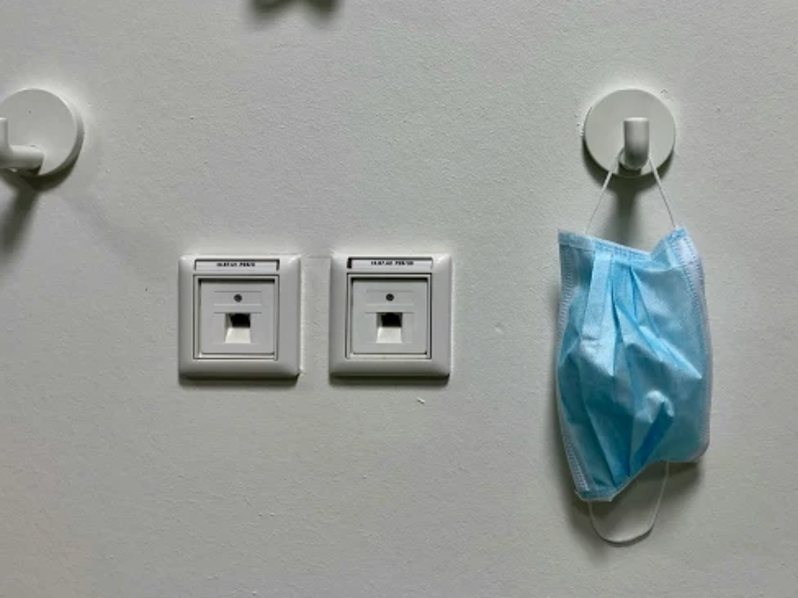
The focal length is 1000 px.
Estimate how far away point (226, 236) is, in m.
0.685
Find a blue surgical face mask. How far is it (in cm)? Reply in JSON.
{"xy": [632, 360], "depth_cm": 63.4}
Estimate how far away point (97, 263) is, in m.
0.689
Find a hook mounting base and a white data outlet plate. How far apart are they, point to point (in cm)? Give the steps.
Hook mounting base: at (43, 128), depth ≈ 68.4 cm
White data outlet plate: at (391, 316), depth ≈ 67.7 cm
Difference in the image plane ≈ 27.0 cm
Depth difference = 68.4 - 67.7 = 0.7 cm
Distance = √(difference in the image plane² + depth difference²) = √(27.0² + 0.7²) = 27.0 cm
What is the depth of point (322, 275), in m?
0.682
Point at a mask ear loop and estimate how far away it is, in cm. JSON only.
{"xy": [605, 188], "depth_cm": 67.5}
